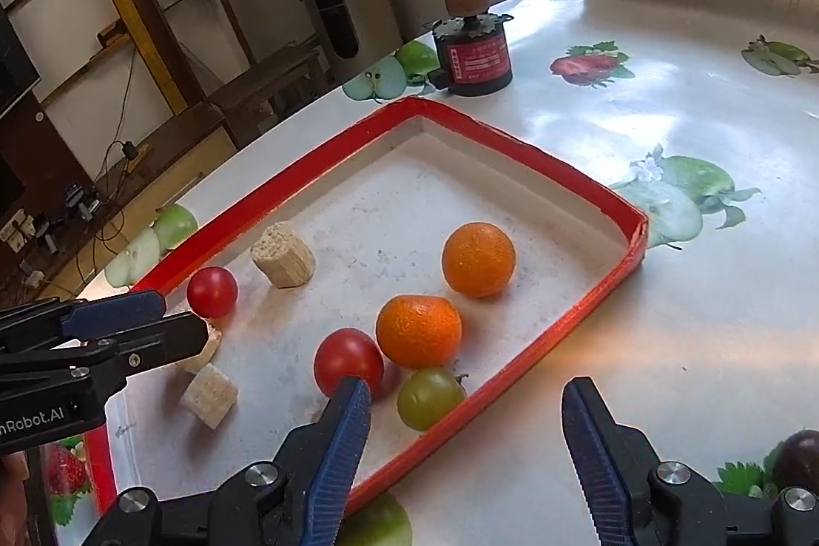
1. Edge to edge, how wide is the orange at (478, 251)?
3.3 cm
